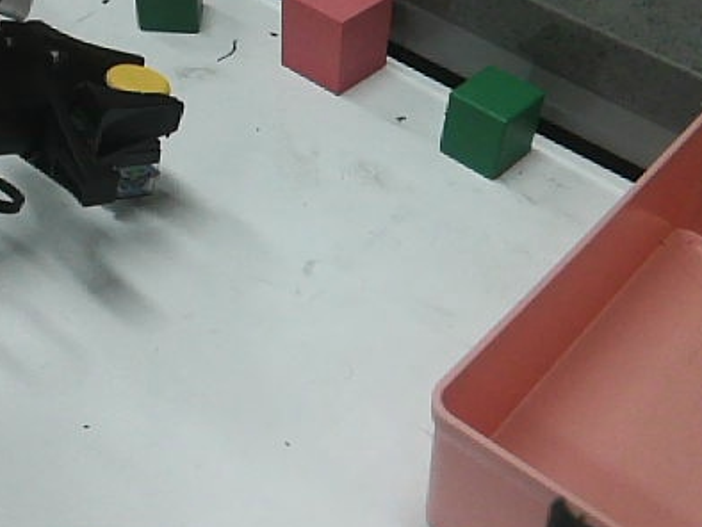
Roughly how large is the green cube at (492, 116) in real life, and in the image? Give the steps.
Actual span: about 6.7 cm
Endpoints: (470, 167), (511, 74)
Span in the image = sqrt((511 - 470)^2 + (167 - 74)^2) = 102 px
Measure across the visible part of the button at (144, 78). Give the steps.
Actual span: about 3.8 cm
Endpoints: (105, 75), (168, 81)
Span in the image = sqrt((168 - 105)^2 + (81 - 75)^2) = 63 px
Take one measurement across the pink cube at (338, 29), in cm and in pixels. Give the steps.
Actual span: about 8.0 cm
Endpoints: (284, 28), (389, 31)
Span in the image = sqrt((389 - 284)^2 + (31 - 28)^2) = 105 px
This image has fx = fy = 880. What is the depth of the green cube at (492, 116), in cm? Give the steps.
Distance = focal length * actual span / span in the image = 880 * 6.7 / 102 = 57.8 cm
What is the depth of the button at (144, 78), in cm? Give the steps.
Distance = focal length * actual span / span in the image = 880 * 3.8 / 63 = 53.1 cm
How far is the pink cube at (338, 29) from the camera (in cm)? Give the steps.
Distance = focal length * actual span / span in the image = 880 * 8.0 / 105 = 67.0 cm
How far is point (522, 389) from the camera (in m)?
0.476
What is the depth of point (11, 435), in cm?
46.2
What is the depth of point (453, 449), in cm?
37.2
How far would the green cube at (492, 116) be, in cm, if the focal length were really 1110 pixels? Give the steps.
Distance = focal length * actual span / span in the image = 1110 * 6.7 / 102 = 72.9 cm
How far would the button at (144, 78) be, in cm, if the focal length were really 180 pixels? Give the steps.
Distance = focal length * actual span / span in the image = 180 * 3.8 / 63 = 10.9 cm
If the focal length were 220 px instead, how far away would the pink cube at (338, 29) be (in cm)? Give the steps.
Distance = focal length * actual span / span in the image = 220 * 8.0 / 105 = 16.8 cm
